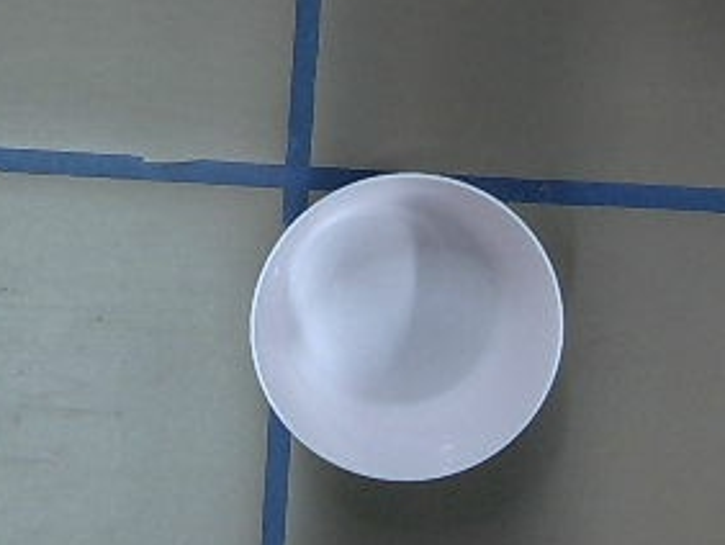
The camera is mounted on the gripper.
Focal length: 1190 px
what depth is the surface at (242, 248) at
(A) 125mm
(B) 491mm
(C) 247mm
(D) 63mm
(B)

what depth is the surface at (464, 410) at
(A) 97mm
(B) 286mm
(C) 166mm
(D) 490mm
(D)

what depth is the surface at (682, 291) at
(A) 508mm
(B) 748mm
(A)

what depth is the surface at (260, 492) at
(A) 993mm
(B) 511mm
(B)

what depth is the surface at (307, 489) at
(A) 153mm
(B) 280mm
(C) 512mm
(C)

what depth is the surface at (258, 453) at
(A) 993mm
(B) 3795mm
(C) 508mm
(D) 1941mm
(C)

